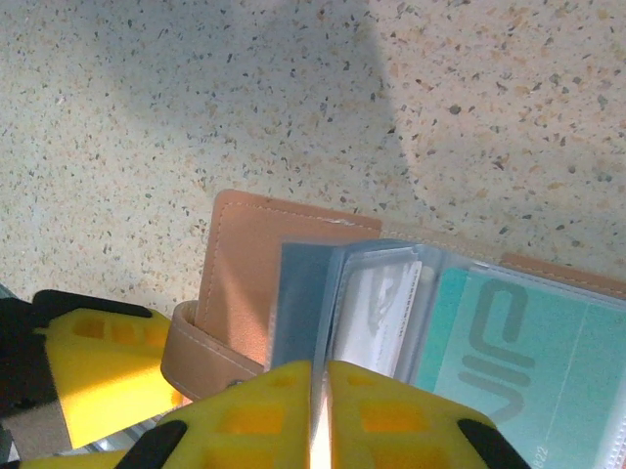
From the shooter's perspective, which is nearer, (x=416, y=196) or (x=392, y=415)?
(x=392, y=415)

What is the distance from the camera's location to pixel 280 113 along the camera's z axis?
0.539 feet

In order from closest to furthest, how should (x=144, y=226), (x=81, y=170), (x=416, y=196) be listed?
(x=416, y=196), (x=144, y=226), (x=81, y=170)

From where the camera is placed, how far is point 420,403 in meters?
0.069

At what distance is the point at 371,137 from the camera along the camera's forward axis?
0.147 meters

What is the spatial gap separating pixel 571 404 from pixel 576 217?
58 millimetres

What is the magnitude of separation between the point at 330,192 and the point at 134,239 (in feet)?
0.391

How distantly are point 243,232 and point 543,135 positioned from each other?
10.4 centimetres

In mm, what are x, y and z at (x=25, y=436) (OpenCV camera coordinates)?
(-101, 69, 132)

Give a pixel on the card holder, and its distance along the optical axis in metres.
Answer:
[245,254], 0.134 metres

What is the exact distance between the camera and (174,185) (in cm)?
19.3

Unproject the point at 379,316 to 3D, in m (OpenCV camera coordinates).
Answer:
(0.020, 0.024, 0.117)

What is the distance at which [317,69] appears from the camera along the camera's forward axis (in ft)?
0.510

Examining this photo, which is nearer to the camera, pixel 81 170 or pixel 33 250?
pixel 81 170

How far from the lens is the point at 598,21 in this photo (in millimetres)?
114

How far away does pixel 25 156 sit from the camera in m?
0.252

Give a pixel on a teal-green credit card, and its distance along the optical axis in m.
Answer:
(519, 342), 0.122 m

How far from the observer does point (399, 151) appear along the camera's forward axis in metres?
0.142

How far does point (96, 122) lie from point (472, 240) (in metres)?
0.211
